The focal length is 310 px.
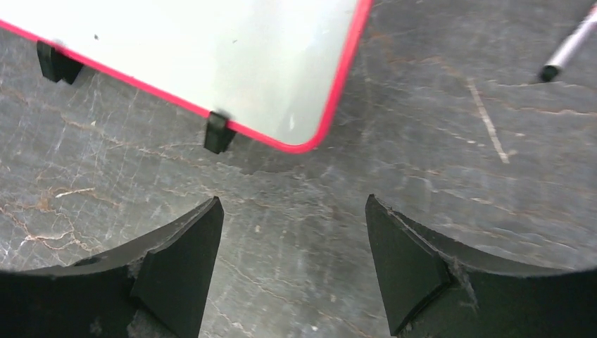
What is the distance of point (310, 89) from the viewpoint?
0.597ft

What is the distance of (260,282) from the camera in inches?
8.67

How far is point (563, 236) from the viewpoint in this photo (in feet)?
0.675

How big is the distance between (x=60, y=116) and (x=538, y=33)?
39.7 centimetres

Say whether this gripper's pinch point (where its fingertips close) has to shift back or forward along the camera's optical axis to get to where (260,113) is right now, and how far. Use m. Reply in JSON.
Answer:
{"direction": "forward", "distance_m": 0.052}

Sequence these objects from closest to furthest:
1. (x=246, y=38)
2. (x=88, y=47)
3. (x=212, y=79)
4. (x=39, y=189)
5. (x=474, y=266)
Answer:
(x=474, y=266), (x=246, y=38), (x=212, y=79), (x=88, y=47), (x=39, y=189)

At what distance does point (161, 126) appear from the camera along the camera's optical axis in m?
0.250

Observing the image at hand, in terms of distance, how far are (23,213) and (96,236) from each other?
70mm

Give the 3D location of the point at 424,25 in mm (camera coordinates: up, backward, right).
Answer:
(116, -243, 103)

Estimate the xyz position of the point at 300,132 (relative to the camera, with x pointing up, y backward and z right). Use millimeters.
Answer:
(24, -198, 3)

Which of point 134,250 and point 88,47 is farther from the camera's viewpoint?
point 88,47

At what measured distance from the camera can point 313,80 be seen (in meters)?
0.178

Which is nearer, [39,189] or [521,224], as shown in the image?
[521,224]

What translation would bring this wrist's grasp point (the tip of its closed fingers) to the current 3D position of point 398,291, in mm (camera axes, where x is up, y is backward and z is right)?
(-24, 47, 36)

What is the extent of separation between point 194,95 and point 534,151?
0.810 ft

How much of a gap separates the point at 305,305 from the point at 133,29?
0.228 m

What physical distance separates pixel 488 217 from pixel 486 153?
0.154 feet

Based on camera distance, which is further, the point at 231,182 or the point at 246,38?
the point at 231,182

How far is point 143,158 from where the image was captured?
0.811 feet

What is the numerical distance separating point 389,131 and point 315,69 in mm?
86

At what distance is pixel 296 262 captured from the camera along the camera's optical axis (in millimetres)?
220

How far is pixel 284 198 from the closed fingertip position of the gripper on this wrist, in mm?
80

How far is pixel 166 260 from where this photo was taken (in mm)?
87

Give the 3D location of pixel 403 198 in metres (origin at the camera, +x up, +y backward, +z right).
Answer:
(-0.021, -0.221, 0.077)

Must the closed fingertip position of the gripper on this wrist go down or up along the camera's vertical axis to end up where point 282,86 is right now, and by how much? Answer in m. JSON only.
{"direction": "up", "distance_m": 0.068}

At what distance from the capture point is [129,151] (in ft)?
0.818

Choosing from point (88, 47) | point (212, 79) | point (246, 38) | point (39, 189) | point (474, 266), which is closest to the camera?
point (474, 266)
